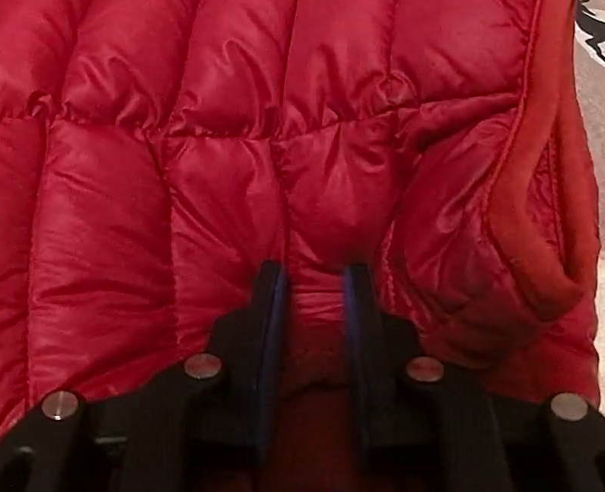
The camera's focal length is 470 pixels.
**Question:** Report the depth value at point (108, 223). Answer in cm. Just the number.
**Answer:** 10.4

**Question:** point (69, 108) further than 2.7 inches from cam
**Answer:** Yes

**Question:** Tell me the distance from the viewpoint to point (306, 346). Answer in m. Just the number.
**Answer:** 0.105

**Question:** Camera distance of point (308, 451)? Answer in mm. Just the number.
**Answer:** 89

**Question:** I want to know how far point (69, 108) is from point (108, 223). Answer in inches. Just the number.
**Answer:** 1.4

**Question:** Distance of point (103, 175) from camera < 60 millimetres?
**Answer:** No

